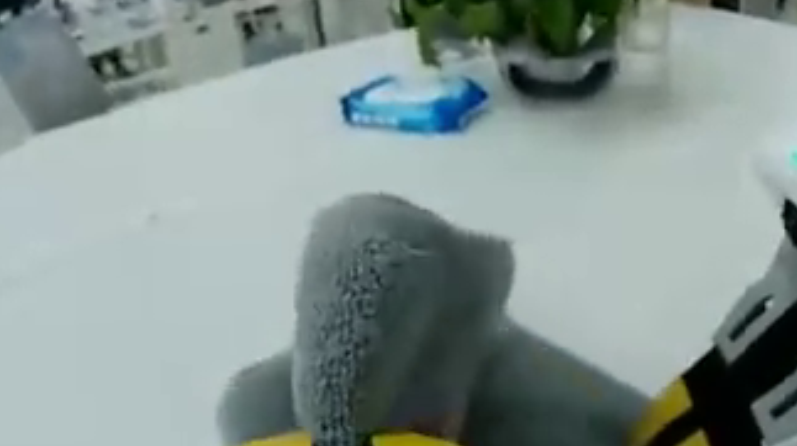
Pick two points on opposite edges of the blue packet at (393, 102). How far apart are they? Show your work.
True span ≈ 18.7 cm
Endpoints: (341, 102), (487, 102)
Span in pixels = 487 - 341 = 146 px
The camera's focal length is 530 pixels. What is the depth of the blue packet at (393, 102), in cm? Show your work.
Distance = focal length · true span / span in pixels = 530 · 18.7 / 146 = 67.9 cm
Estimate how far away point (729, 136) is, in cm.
48.5
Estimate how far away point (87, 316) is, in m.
0.39
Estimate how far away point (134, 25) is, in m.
2.83
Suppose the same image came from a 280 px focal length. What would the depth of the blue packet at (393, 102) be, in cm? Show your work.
Distance = focal length · true span / span in pixels = 280 · 18.7 / 146 = 35.9 cm
